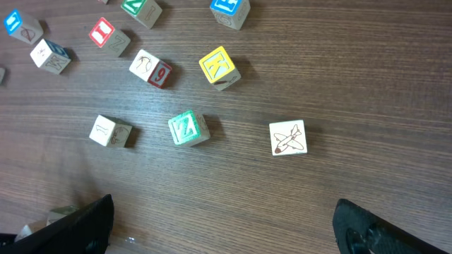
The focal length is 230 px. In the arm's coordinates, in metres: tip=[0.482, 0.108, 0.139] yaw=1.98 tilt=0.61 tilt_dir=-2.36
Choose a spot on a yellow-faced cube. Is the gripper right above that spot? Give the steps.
Yellow-faced cube: at (219, 68)
Where the gripper would land: (259, 178)
Gap right in the image ≈ -0.036 m
Gap up in the image ≈ 0.110 m
Image right, in the arm's axes = (cos(yaw), sin(yaw)) = (cos(1.98), sin(1.98)) = (-0.398, 0.917)
Image up, in the arm's axes = (-sin(yaw), cos(yaw)) = (-0.917, -0.398)
Move = gap right × image right + gap up × image up = -0.036 × (-0.398, 0.917) + 0.110 × (-0.917, -0.398) = (-0.087, -0.077) m
Target = tip + move = (0.482, 0.108) + (-0.087, -0.077) = (0.395, 0.031) m
Length of the move = √((-0.087)² + (-0.077)²) = 0.116 m
Lined up (within 0.02 m)? 0.116 ≥ 0.02, so no
